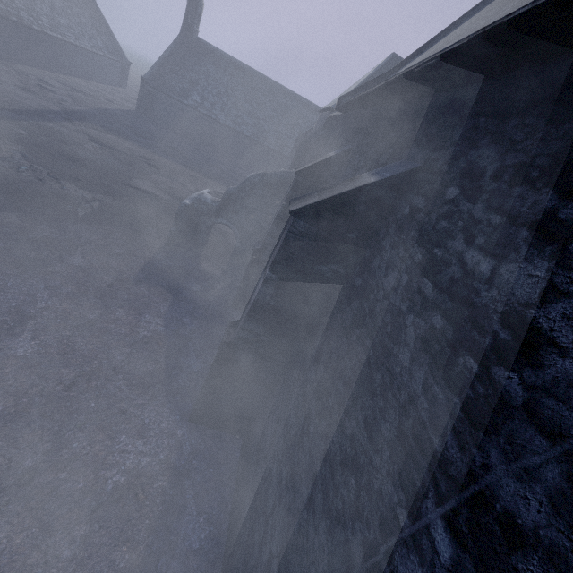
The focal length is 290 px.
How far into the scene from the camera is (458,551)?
1.43 meters

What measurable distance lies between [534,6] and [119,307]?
8.55 m

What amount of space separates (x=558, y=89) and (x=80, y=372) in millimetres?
7699

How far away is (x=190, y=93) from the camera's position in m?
30.2

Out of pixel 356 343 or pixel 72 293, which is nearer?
pixel 356 343

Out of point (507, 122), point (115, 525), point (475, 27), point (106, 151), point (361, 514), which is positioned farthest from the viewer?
point (106, 151)

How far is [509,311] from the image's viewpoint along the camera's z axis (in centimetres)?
167

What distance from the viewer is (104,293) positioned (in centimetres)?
769

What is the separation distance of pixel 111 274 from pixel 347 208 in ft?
25.0

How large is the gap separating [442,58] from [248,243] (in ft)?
32.2

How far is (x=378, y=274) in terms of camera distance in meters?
3.34

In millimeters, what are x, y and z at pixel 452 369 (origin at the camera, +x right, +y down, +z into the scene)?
(1092, 545, 1884)

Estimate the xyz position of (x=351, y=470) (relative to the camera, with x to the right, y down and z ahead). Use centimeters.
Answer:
(55, 156, 242)

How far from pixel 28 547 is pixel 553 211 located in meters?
6.45

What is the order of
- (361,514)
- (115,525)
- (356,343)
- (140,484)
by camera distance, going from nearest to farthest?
(361,514)
(356,343)
(115,525)
(140,484)

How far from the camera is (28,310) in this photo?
20.7 feet

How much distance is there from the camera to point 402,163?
3.79 m

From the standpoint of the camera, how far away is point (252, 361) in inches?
198

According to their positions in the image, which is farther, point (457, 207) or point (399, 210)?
point (399, 210)

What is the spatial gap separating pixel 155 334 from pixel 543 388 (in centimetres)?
754

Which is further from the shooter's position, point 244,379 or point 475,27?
point 475,27

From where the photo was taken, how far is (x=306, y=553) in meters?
2.54

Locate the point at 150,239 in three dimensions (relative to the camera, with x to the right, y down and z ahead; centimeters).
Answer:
(-516, -179, 1091)
